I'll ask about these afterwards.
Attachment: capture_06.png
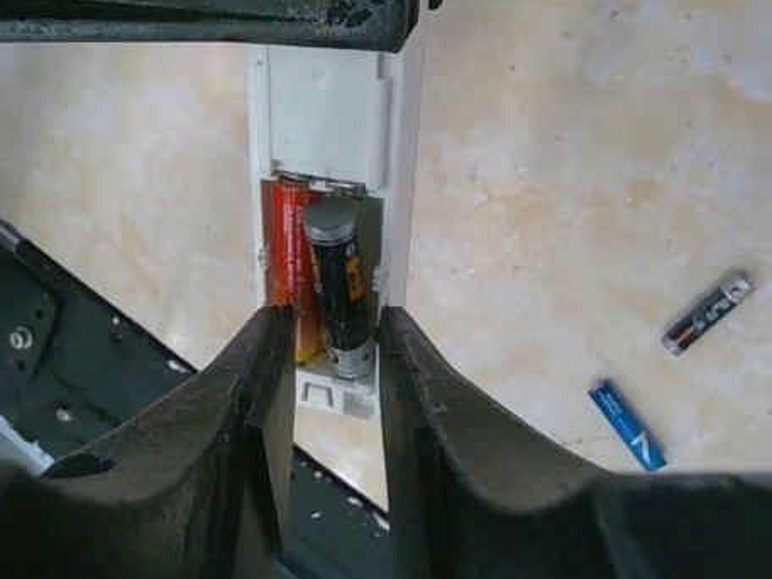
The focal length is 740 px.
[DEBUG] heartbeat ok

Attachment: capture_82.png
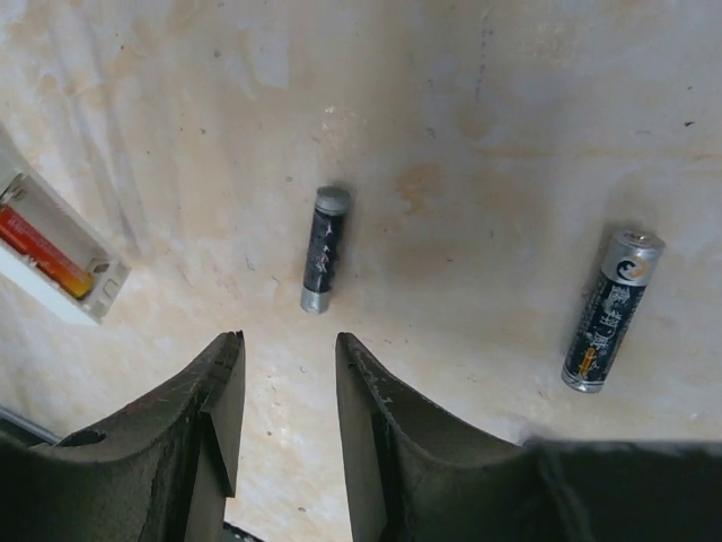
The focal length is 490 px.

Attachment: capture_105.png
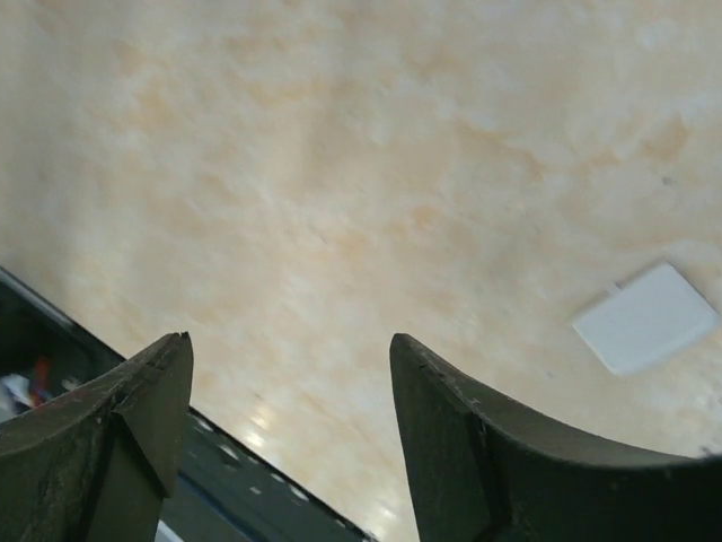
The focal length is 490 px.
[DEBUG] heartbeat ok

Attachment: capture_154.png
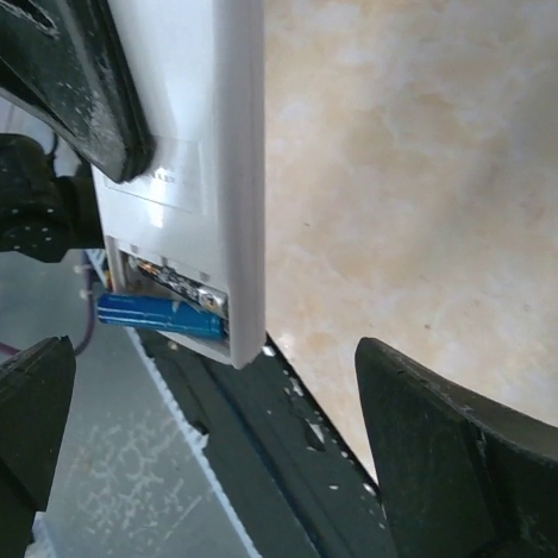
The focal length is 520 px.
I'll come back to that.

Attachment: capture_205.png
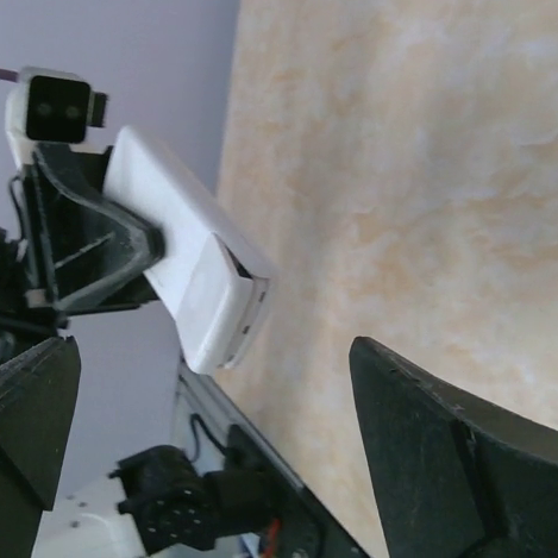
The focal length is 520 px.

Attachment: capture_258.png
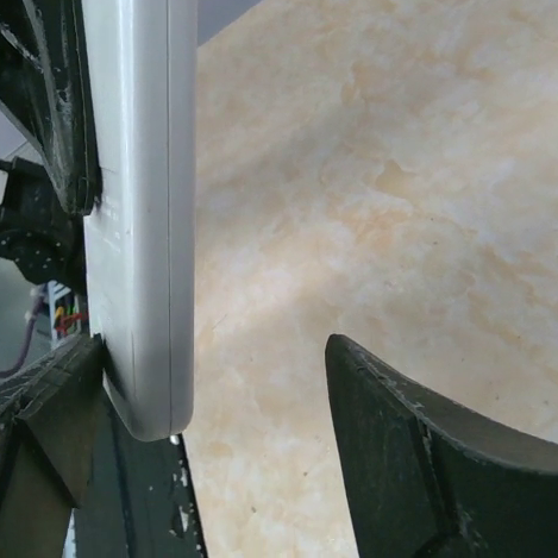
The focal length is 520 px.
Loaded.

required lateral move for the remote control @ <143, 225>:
left
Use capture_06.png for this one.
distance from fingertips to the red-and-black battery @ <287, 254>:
1.6cm
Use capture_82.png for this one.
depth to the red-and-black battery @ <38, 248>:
16.6cm
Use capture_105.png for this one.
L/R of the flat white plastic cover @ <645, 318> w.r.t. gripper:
right
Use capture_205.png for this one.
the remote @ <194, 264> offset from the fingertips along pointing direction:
6.2cm
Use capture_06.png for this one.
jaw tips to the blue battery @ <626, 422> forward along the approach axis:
5.5cm
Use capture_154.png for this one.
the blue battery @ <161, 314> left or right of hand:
left
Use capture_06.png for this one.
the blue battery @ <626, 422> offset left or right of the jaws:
right: 12.3cm
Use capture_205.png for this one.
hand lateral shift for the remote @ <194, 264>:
left: 0.9cm
